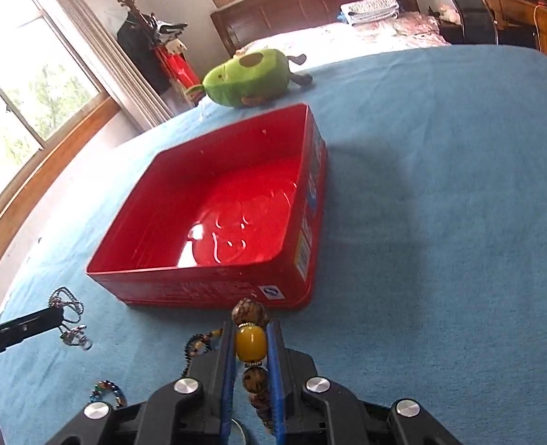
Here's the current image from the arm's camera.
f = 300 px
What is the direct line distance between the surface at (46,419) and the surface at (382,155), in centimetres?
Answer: about 55.3 cm
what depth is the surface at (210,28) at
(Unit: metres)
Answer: about 2.354 m
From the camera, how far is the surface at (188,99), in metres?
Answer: about 2.250 m
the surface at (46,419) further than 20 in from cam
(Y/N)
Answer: N
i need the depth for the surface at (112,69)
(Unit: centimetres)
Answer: about 164.9 cm
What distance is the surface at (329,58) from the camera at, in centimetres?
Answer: about 158.0 cm
